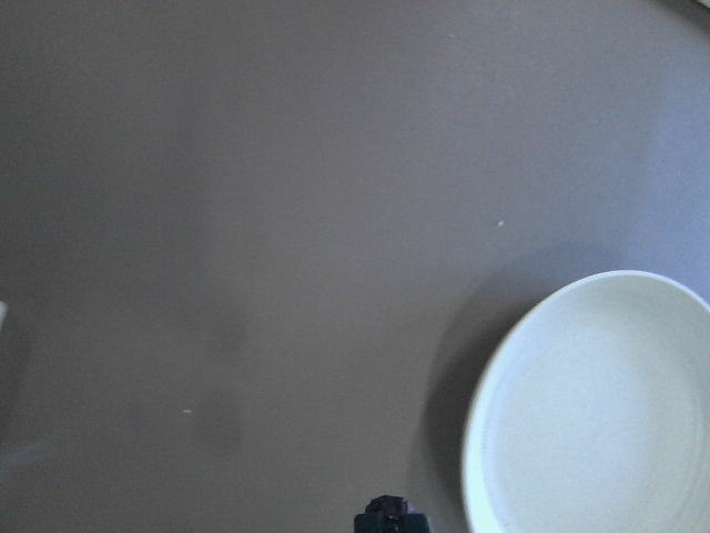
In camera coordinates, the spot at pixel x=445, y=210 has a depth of 284mm.
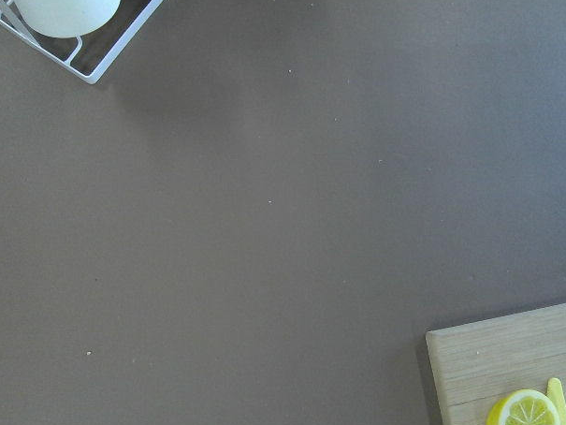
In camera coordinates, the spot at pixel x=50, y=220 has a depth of 381mm.
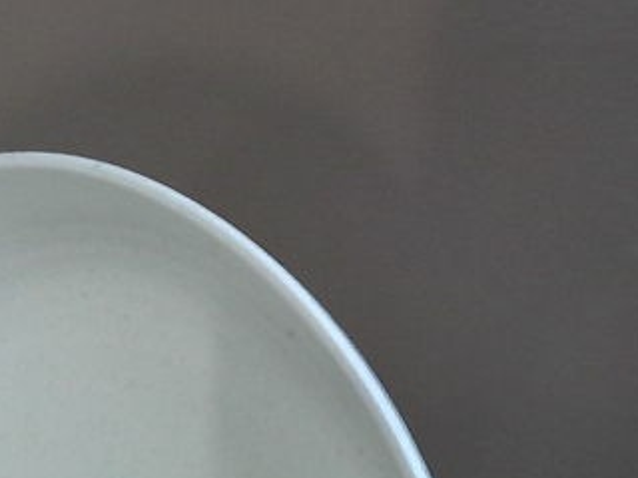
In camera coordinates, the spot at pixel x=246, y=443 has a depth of 202mm.
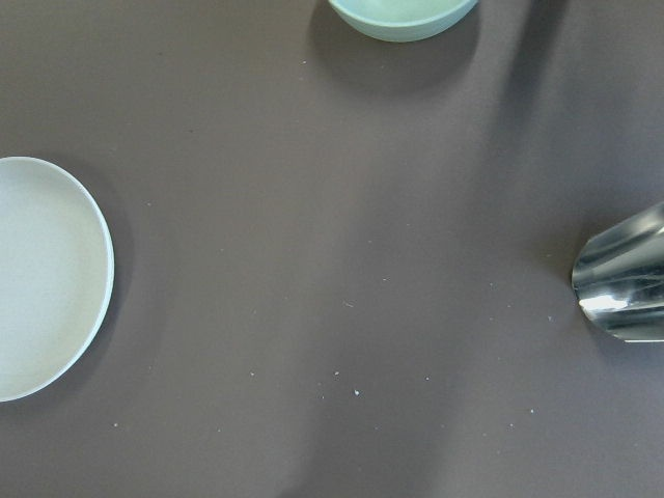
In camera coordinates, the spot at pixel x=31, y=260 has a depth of 411mm.
